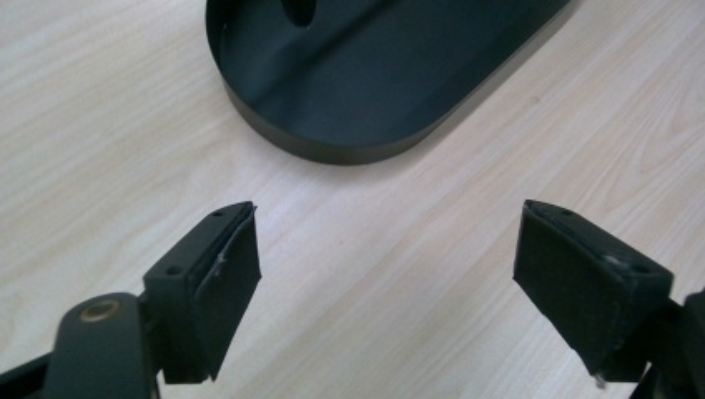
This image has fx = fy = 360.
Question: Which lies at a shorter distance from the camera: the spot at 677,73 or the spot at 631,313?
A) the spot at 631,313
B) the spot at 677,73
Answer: A

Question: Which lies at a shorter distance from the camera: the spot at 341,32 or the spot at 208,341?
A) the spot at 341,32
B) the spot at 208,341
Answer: B

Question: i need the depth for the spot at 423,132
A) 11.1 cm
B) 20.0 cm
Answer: B

